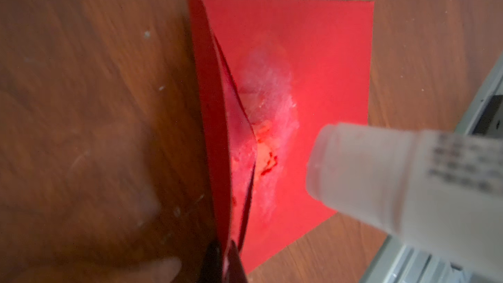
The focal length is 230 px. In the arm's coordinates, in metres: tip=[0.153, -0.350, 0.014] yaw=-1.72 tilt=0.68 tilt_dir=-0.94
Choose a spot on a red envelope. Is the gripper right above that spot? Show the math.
Red envelope: pixel (281, 53)
Where the gripper would land: (221, 241)
Error right in the image ~ 0.026 m
Error up in the image ~ 0.074 m
Image right, in the arm's axes = (cos(yaw), sin(yaw)) = (cos(-1.72), sin(-1.72)) = (-0.149, -0.989)
Image up, in the arm's axes = (-sin(yaw), cos(yaw)) = (0.989, -0.149)
Move = error right * image right + error up * image up = 0.026 * (-0.149, -0.989) + 0.074 * (0.989, -0.149) = (0.069, -0.037) m
New position = tip + move = (0.153, -0.350) + (0.069, -0.037) = (0.222, -0.387) m
Distance to move = sqrt(0.069**2 + (-0.037)**2) = 0.078 m
Lined up (within 0.02 m)? 0.078 >= 0.02, so no
